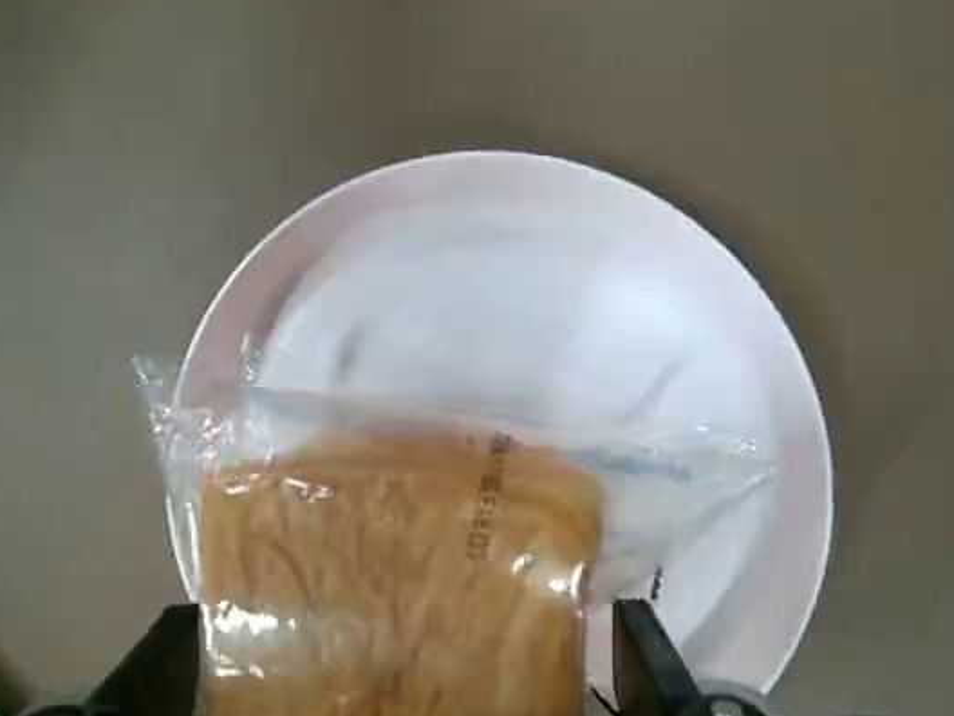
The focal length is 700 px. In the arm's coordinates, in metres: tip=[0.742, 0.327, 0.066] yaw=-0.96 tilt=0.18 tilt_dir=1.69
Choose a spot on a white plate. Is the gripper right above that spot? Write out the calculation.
White plate: pixel (642, 311)
Spot straight below the gripper: (415, 606)
Error right in the picture ≈ 0.054 m
Error up in the picture ≈ 0.066 m
Picture right, in the arm's axes = (cos(yaw), sin(yaw)) = (cos(-0.96), sin(-0.96)) = (0.574, -0.819)
Picture up, in the arm's axes = (-sin(yaw), cos(yaw)) = (0.819, 0.574)
Move = error right × picture right + error up × picture up = 0.054 × (0.574, -0.819) + 0.066 × (0.819, 0.574) = (0.085, -0.006) m
New position = tip + move = (0.742, 0.327) + (0.085, -0.006) = (0.827, 0.321) m
Distance to move = √(0.085² + (-0.006)²) = 0.085 m
Lined up (within 0.02 m)? 0.085 ≥ 0.02, so no
